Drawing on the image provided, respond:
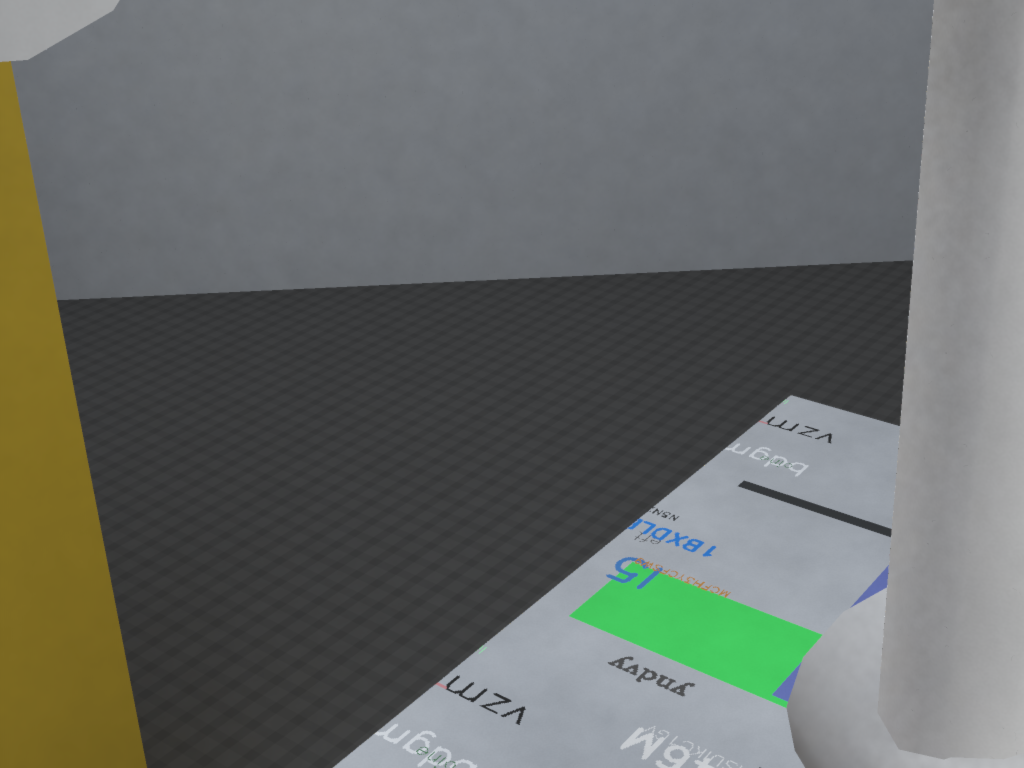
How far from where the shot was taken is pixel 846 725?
15.31 inches

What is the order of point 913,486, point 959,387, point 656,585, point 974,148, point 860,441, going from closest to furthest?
point 974,148 < point 959,387 < point 913,486 < point 656,585 < point 860,441

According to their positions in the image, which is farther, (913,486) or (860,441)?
(860,441)

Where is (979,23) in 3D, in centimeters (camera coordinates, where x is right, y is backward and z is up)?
(9.3, -28.0, 7.2)

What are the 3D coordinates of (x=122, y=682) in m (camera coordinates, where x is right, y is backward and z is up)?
(-0.393, -1.413, -0.301)

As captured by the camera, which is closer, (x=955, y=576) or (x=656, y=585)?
(x=955, y=576)

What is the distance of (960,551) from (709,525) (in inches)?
19.18

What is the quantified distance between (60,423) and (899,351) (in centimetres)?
191.9

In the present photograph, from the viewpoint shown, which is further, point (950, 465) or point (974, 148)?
point (950, 465)

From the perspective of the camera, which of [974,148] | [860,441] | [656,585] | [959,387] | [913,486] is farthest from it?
[860,441]

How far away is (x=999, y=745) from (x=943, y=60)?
16.9 cm

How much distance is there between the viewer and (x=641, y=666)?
701 millimetres

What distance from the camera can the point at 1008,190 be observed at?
0.287m

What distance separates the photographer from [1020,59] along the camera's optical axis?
10.82 inches

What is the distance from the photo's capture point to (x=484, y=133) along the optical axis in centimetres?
301.8

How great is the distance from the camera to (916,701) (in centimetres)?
35.8

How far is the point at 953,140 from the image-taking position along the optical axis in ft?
0.965

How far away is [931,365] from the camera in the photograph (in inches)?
12.56

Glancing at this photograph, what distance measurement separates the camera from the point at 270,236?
3100 millimetres

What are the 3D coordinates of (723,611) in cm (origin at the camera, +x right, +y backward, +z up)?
(11.2, -74.0, -12.0)

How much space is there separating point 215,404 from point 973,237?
2.460 m

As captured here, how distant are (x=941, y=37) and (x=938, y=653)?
150 mm

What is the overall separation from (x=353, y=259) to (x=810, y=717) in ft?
9.142
